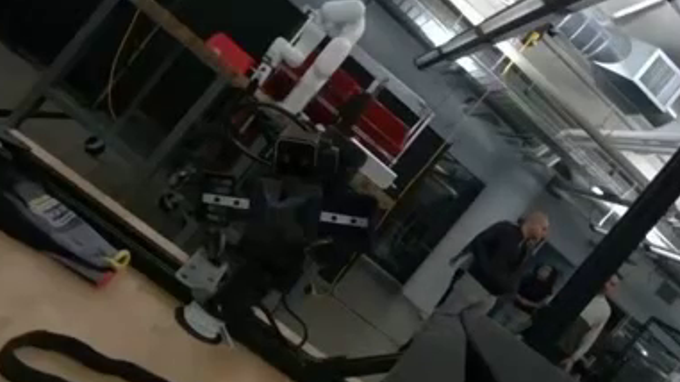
The surface at (38, 252) has a depth from the camera of 61 cm.
The additional distance from the camera to the surface at (602, 107), beyond the surface at (125, 102), is 87 cm.
From where the picture was taken, the surface at (25, 341) is about 46 cm away.
Along the camera's viewing axis, the surface at (11, 341) is 45 cm out.
The difference in camera distance, the surface at (316, 147) minus the surface at (68, 365), is 14 cm.
The distance separating the surface at (25, 341) and the surface at (38, 252) is roughly 16 cm.
